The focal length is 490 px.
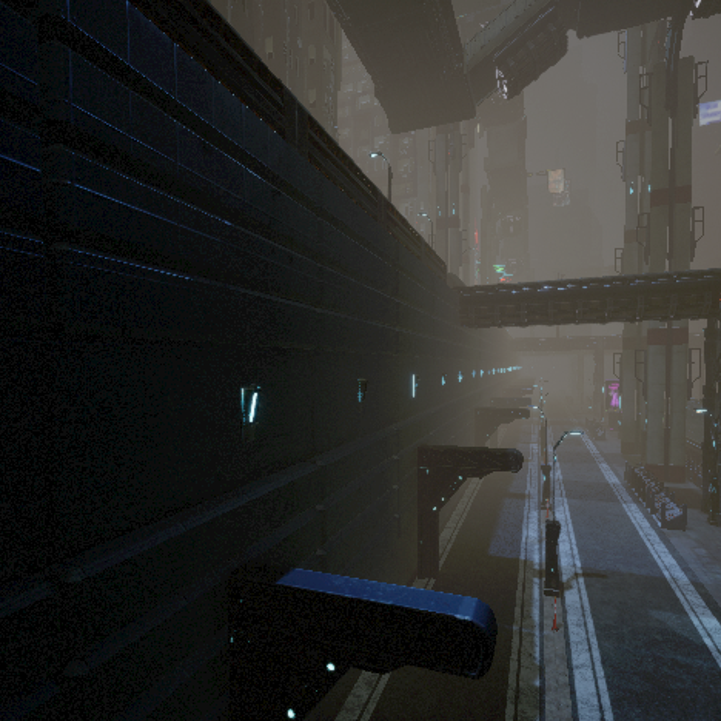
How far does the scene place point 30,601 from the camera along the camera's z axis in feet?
13.2

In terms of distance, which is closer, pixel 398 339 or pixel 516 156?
pixel 398 339

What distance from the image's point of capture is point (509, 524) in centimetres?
2455

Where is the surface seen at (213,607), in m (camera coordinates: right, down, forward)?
(-2.04, 3.41, 6.46)

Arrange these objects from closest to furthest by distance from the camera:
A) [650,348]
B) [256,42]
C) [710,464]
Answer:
[710,464], [256,42], [650,348]

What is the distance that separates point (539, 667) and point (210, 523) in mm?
10935

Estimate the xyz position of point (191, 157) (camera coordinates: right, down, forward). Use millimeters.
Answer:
(-2177, -2566, 6340)

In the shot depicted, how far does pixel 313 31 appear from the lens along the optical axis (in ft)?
117

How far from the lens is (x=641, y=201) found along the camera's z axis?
143 ft

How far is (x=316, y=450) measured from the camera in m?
10.3

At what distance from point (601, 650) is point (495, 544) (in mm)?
8175

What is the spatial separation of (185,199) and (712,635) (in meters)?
18.0

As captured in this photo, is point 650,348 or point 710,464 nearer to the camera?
point 710,464

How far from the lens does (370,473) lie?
43.7 feet

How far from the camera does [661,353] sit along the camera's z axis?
3382cm

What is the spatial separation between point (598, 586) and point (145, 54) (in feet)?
65.3

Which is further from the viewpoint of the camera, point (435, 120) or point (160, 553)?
point (435, 120)

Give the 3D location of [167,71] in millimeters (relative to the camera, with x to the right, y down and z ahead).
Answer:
(-2323, -3416, 5952)

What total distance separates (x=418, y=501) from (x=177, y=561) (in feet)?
43.7

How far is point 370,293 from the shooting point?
1322cm

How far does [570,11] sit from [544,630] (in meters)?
36.2

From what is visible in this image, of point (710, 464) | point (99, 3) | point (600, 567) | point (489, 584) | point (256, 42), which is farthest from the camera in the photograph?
point (256, 42)

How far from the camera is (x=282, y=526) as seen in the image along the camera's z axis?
881cm
